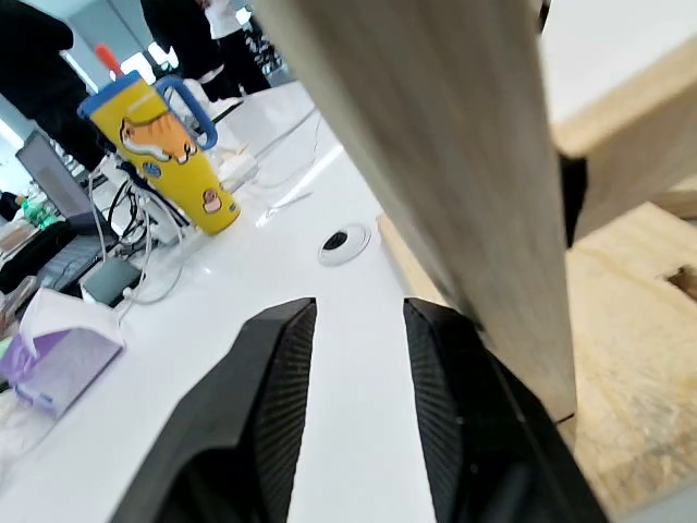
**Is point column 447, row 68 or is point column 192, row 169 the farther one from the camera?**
point column 192, row 169

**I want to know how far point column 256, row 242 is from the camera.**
roughly 0.424 meters

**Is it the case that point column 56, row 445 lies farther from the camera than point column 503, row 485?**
yes

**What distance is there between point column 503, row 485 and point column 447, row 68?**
roughly 0.062 meters

